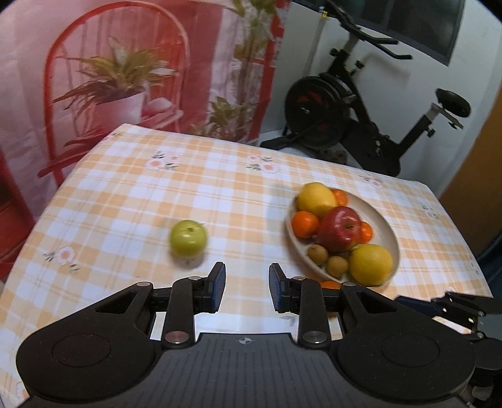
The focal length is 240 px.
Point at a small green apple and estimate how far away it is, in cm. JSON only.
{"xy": [188, 238], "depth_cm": 25.5}
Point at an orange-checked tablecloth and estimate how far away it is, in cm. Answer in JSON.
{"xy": [220, 188], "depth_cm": 38.1}
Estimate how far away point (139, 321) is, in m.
0.07
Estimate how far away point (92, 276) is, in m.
0.23
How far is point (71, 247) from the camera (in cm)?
24.7
